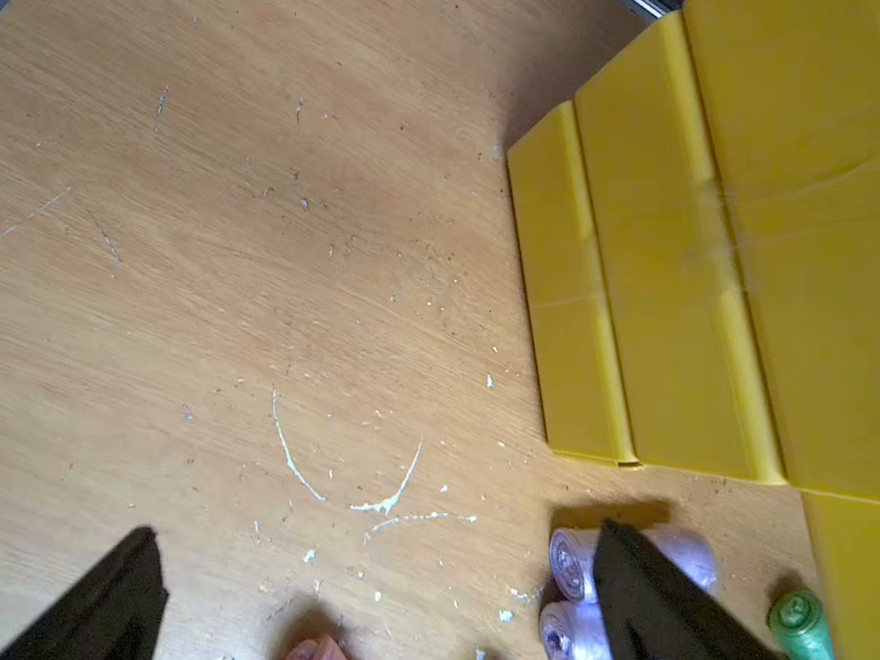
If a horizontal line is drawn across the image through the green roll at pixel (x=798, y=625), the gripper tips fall above it.
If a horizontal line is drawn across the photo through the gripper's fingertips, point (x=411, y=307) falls above it.
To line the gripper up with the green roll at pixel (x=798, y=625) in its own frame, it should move 29.5 centimeters right and 26.9 centimeters down.
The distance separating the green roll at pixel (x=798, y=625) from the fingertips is 42.2 centimeters.
